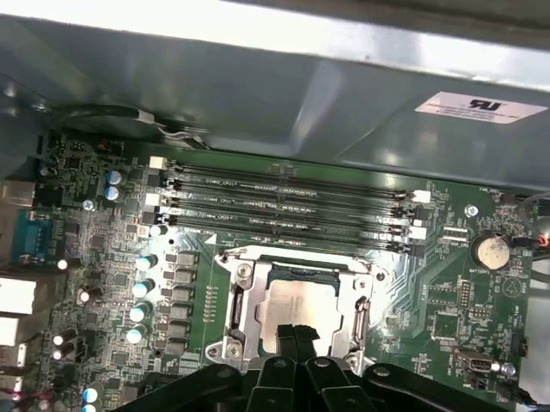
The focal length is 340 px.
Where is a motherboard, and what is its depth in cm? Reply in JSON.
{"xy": [187, 252], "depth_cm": 19.8}
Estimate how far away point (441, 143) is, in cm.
13.8
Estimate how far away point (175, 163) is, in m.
0.191
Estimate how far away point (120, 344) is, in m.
0.199
